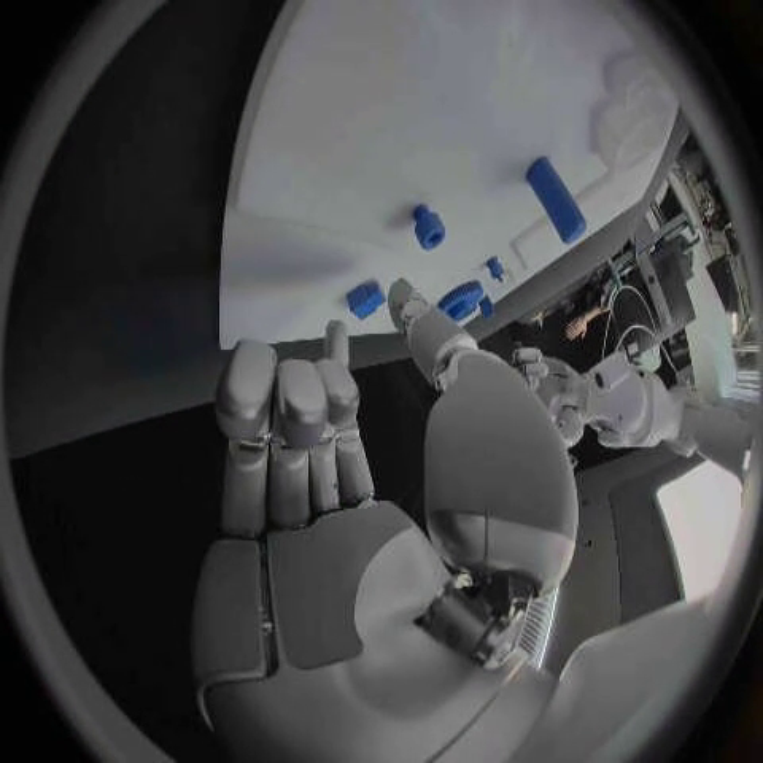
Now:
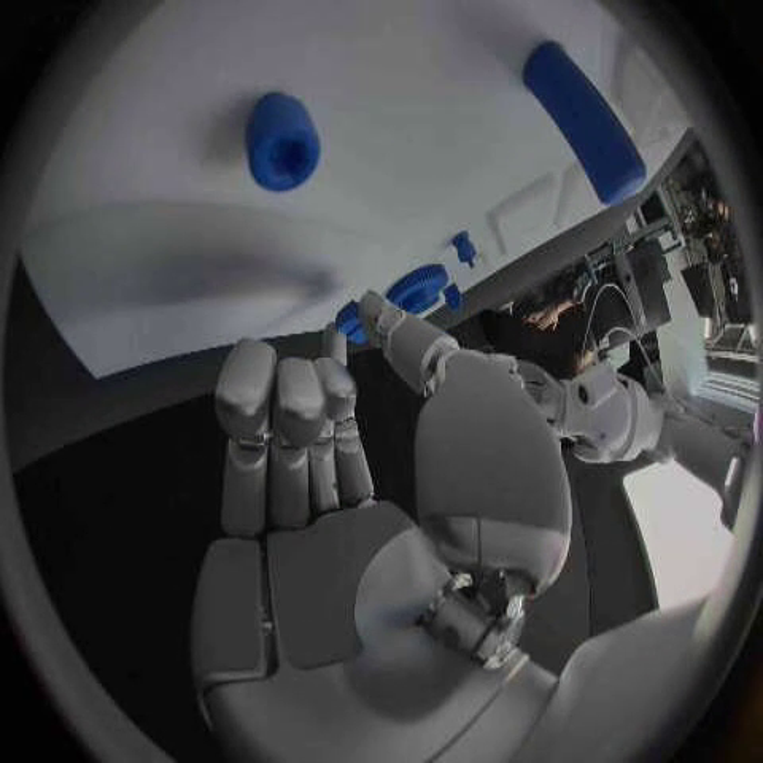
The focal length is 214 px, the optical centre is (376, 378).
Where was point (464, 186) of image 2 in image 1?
[493, 230]
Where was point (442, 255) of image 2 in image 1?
[478, 273]
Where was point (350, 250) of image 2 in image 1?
[421, 272]
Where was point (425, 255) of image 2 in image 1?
[465, 274]
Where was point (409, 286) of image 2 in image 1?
[453, 299]
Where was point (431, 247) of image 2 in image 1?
[470, 269]
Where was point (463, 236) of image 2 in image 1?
[494, 259]
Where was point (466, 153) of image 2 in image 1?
[494, 214]
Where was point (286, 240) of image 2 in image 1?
[389, 265]
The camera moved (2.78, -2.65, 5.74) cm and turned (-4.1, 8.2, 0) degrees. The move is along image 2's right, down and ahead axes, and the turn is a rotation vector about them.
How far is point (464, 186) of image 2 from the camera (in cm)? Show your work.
In image 1: (493, 230)
Lens distortion: too large to triangulate
Estimated depth: about 8.4 cm
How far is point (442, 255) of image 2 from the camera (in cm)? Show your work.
In image 1: (478, 273)
Lens distortion: too large to triangulate
Estimated depth: about 15.8 cm
